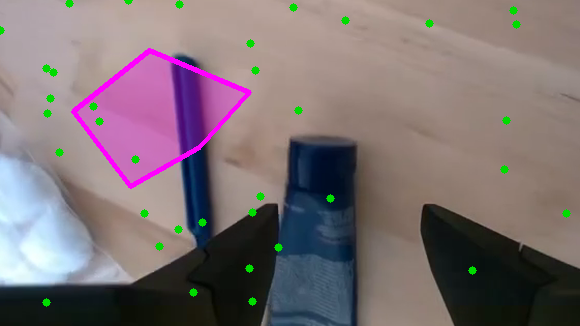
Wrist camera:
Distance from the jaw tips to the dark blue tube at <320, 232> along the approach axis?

2.2 cm

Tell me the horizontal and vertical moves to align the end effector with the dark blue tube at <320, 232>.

left: 1.1 cm, down: 1.8 cm

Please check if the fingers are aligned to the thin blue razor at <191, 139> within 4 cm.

no

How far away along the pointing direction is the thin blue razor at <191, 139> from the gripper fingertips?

5.8 cm

